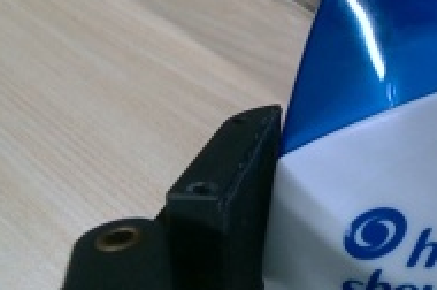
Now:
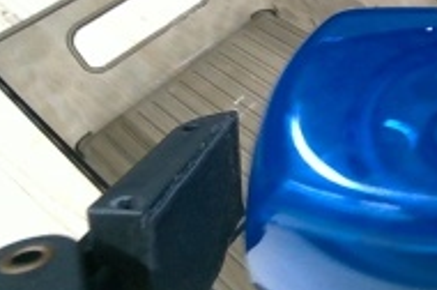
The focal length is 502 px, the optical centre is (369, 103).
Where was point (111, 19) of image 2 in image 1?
out of view
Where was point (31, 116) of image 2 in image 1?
out of view
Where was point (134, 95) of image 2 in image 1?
out of view
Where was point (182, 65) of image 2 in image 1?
out of view
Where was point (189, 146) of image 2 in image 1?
on the gripper
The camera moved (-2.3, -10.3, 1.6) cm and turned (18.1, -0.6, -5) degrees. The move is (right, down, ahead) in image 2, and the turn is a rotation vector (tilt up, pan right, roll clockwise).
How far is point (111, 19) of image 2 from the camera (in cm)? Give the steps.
In image 1: out of view, so can't triangulate
Depth ~ 35.5 cm
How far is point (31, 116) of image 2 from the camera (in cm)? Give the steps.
In image 1: out of view, so can't triangulate
Depth ~ 19.3 cm
